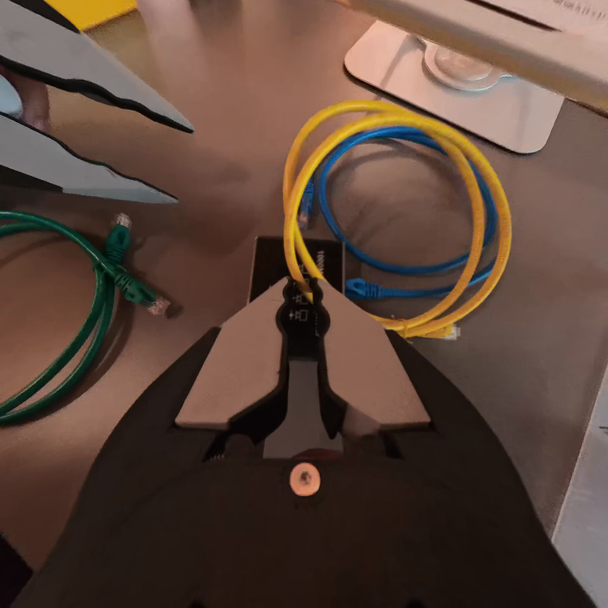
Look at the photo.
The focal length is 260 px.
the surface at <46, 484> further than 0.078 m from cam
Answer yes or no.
yes
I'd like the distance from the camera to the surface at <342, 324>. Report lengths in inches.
3.9 in
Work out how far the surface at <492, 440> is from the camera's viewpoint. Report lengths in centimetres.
6.1 cm
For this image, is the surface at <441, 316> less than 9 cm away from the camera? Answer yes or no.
no
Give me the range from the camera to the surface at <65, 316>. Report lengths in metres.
0.182 m
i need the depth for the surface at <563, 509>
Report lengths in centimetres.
15.9 cm
